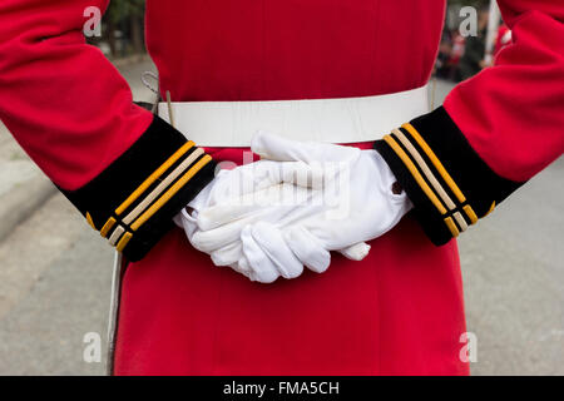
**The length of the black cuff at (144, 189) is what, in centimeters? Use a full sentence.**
Based on the photo, the length of the black cuff at (144, 189) is estimated at 14.4 centimetres.

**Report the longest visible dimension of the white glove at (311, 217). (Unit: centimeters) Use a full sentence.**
Tip to tip, the white glove at (311, 217) measures about 22.4 centimetres.

